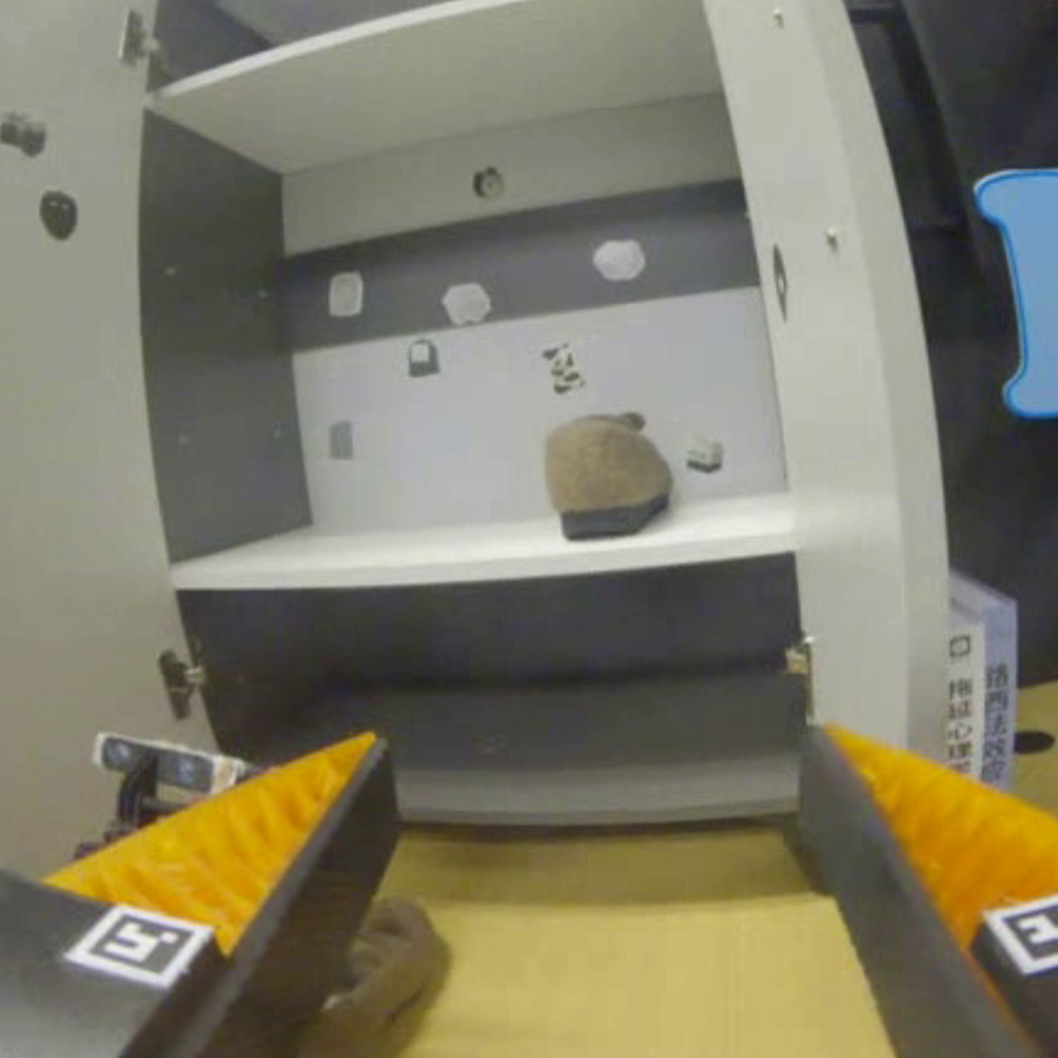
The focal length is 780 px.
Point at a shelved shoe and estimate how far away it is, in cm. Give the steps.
Position in the image: (608, 476)
Edges: (546, 480), (673, 470)
Apparent size = sqrt((673 - 546)^2 + (480 - 470)^2) = 127 px
True size ≈ 9.5 cm
Depth = focal length * true size / apparent size = 780 * 9.5 / 127 = 58.3 cm
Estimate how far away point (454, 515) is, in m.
0.788
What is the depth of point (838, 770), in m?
0.128
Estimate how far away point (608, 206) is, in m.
0.762
